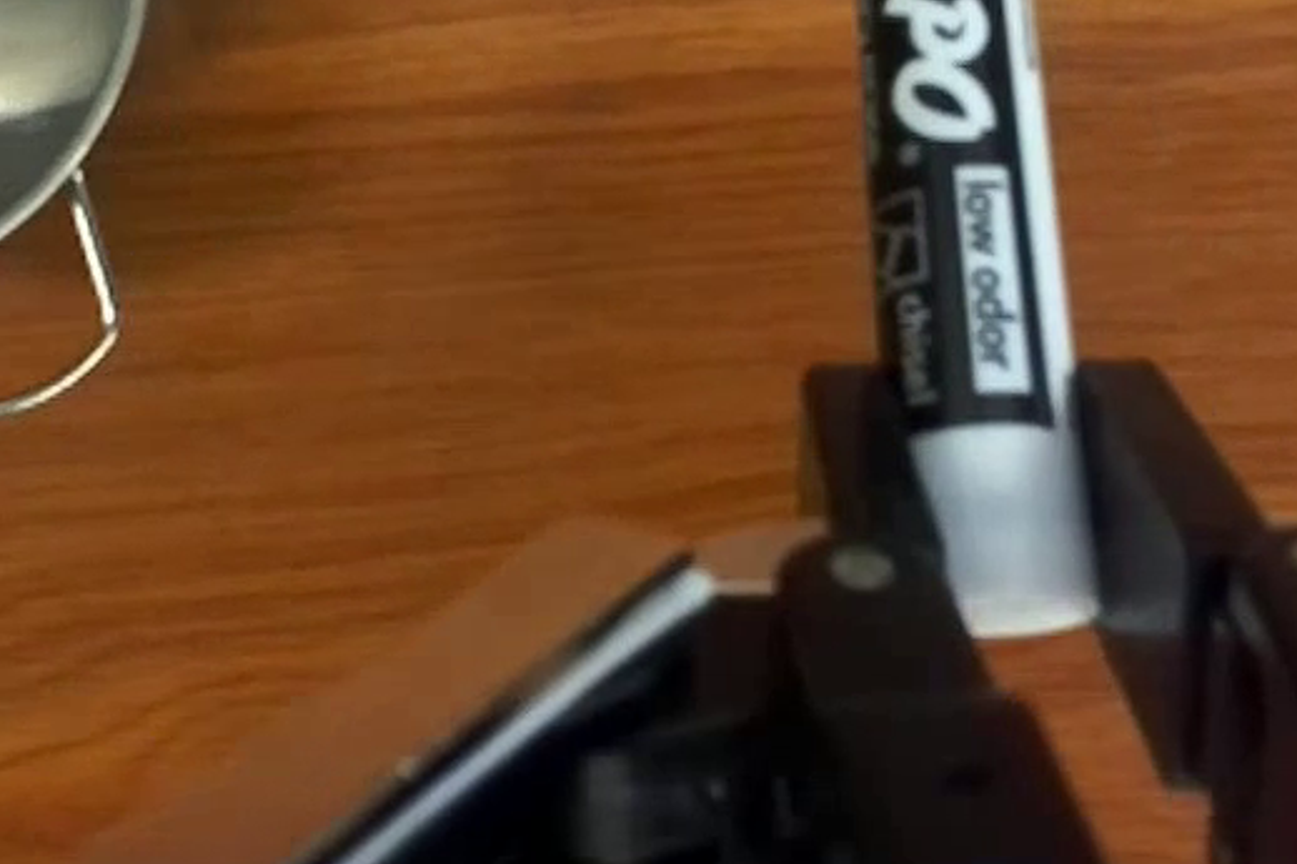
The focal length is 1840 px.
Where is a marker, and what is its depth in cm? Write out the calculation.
Pixel: (962, 196)
Edge pixels: (864, 83), (1036, 64)
Span in pixels = sqrt((1036 - 864)**2 + (83 - 64)**2) = 173 px
Real span ~ 1.6 cm
Depth = focal length * real span / span in pixels = 1840 * 1.6 / 173 = 17.0 cm
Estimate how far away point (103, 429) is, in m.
0.294
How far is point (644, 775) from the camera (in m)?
0.109
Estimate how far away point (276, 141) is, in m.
0.279
